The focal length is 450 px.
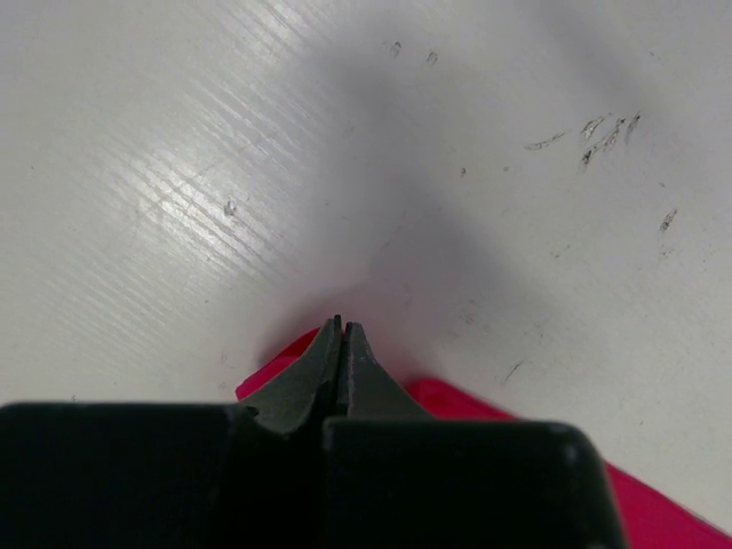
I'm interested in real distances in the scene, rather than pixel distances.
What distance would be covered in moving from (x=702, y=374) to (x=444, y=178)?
0.547ft

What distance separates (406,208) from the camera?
0.173 meters

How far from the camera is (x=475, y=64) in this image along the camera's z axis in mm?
154

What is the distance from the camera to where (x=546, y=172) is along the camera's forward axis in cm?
17.1

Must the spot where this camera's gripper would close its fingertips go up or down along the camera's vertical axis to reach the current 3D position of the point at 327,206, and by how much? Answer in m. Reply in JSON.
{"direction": "up", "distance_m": 0.045}

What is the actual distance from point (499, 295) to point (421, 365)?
4.6cm

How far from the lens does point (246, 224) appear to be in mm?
171

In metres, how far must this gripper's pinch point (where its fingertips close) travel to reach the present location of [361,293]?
0.038

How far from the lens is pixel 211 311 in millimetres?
184

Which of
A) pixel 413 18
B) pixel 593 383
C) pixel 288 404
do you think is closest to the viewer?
pixel 288 404

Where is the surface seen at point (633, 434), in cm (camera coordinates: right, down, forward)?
(13.9, 8.1, 22.9)

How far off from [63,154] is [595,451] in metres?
0.183

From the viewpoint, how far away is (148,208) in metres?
0.166

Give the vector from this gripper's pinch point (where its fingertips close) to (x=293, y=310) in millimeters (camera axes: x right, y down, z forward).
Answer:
(-24, -4, 37)

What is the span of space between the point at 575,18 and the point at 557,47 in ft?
0.033

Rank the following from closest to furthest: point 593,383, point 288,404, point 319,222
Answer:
point 288,404 → point 319,222 → point 593,383

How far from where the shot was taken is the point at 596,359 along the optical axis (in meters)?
0.208

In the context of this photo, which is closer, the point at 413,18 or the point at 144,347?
the point at 413,18

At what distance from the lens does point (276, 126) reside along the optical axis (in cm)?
15.7

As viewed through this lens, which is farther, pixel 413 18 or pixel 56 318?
pixel 56 318

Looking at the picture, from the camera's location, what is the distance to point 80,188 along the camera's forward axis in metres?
0.161

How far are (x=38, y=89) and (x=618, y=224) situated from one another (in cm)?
21.9

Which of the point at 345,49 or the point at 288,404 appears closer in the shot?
the point at 288,404

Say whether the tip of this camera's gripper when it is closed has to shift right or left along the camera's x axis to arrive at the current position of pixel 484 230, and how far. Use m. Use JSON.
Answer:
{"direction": "right", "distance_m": 0.054}

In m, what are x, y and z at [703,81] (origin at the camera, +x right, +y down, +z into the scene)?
(0.124, -0.071, 0.161)

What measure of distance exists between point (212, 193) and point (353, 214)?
0.053 meters

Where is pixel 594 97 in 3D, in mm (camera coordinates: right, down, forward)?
(84, -65, 161)
